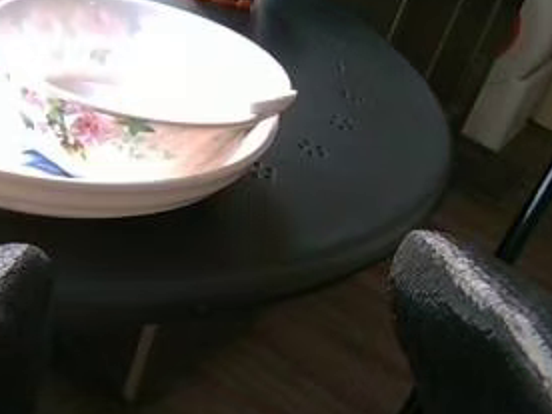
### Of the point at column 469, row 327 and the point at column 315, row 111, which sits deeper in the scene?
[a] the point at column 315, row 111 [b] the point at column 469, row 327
[a] the point at column 315, row 111

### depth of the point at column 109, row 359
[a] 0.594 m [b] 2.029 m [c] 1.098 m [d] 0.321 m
[c] 1.098 m

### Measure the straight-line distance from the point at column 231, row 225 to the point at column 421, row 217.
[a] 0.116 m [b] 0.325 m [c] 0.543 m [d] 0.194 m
[a] 0.116 m

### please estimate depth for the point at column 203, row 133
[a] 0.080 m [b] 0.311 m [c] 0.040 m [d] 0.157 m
[b] 0.311 m

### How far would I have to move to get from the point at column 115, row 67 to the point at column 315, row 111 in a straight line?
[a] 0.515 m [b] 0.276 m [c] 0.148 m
[c] 0.148 m

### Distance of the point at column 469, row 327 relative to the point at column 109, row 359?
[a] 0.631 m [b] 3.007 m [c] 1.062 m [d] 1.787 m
[c] 1.062 m

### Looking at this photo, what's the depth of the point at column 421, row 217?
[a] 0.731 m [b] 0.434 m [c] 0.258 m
[b] 0.434 m

